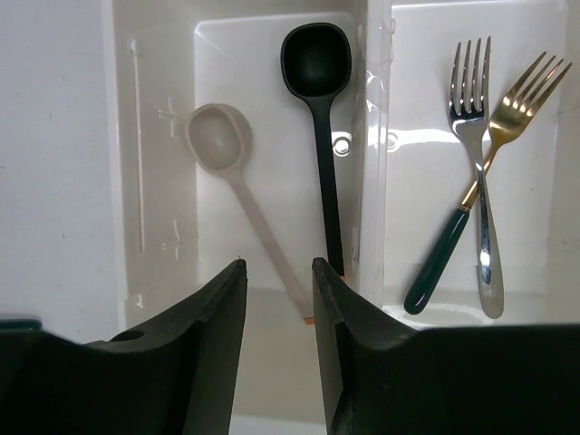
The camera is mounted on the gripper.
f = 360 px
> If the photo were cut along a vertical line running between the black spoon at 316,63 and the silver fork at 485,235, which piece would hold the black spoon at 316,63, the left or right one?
left
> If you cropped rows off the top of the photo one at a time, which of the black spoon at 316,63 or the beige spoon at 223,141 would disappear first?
the black spoon
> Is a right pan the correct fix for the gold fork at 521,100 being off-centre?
yes
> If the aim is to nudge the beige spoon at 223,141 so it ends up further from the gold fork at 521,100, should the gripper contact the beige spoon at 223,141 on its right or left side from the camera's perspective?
right
